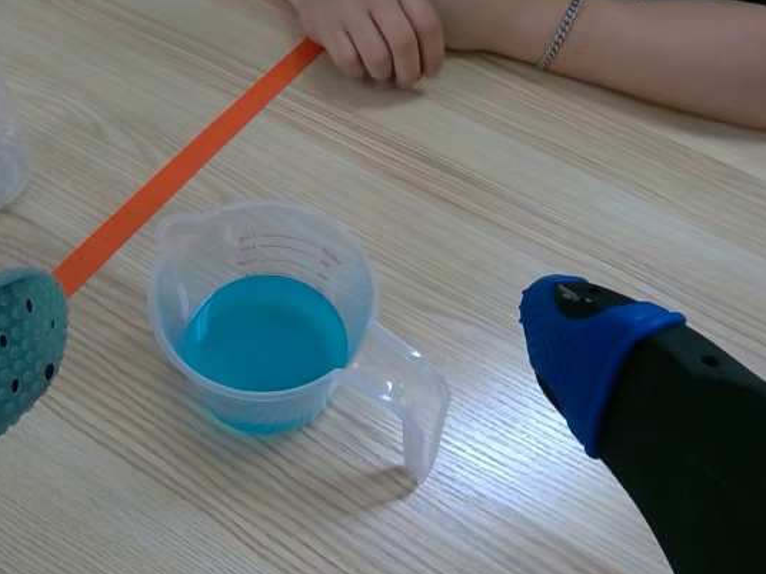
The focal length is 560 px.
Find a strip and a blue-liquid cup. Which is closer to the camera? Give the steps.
Strip: at (82, 264), depth ≈ 32.3 cm
Blue-liquid cup: at (230, 243), depth ≈ 26.3 cm
Depths: 26.3 < 32.3
Closer to the camera: blue-liquid cup
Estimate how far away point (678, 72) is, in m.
0.42
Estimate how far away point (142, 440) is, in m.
0.28
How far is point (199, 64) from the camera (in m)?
0.42
